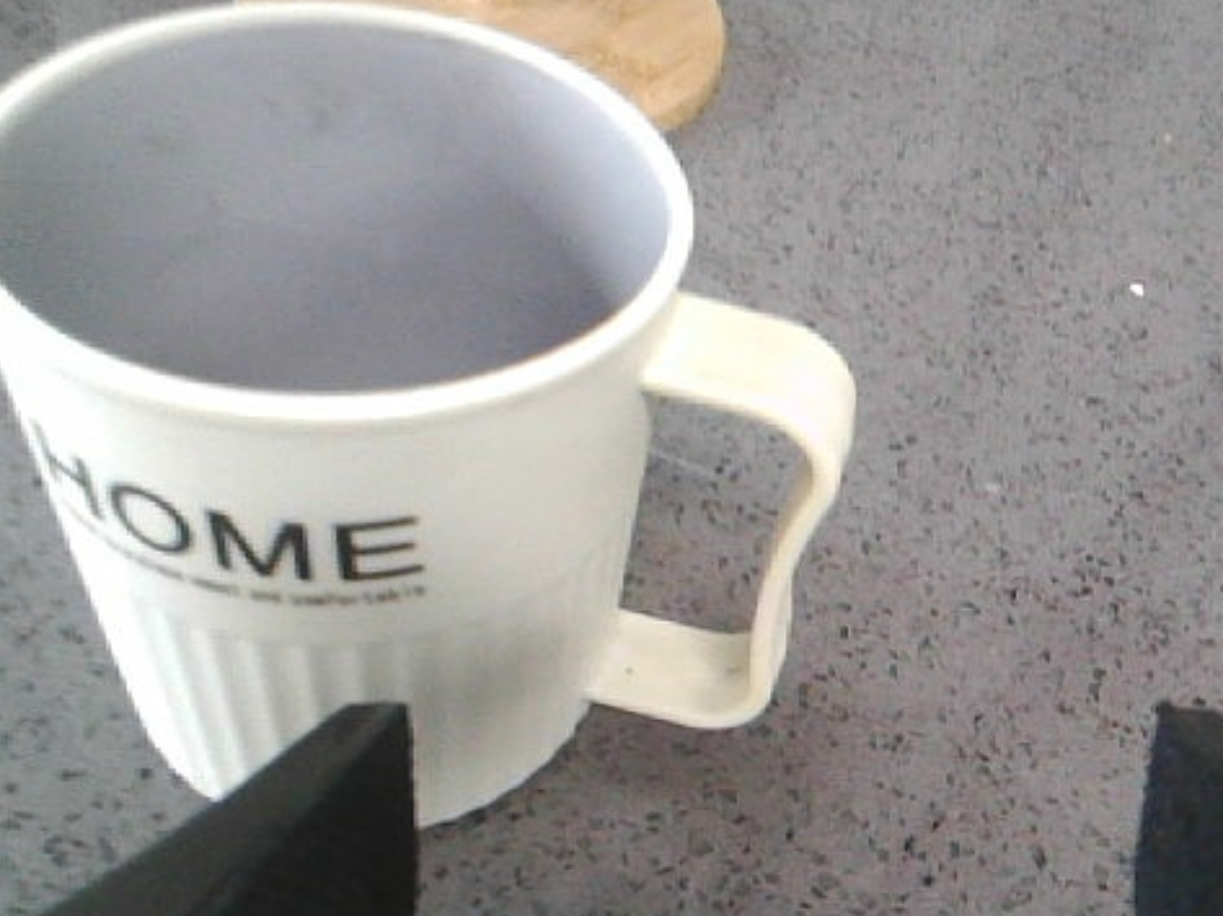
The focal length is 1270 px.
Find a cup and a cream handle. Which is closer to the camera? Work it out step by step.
Cup: pixel (324, 495), depth ≈ 13.4 cm
Cream handle: pixel (810, 448), depth ≈ 15.8 cm
Depths: 13.4 < 15.8
Closer: cup
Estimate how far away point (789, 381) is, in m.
0.16
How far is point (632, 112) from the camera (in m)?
0.17
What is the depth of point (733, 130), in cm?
34.5
